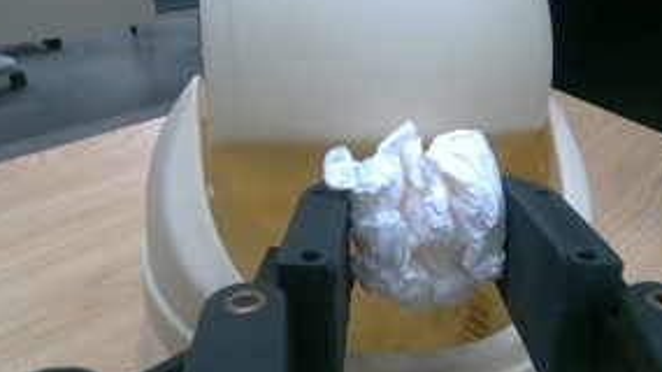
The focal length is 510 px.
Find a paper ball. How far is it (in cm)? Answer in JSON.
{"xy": [421, 212], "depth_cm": 9.1}
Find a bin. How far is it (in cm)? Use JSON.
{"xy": [379, 40], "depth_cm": 11.6}
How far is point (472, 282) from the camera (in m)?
0.093
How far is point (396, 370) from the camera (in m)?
0.106
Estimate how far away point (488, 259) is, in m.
0.093
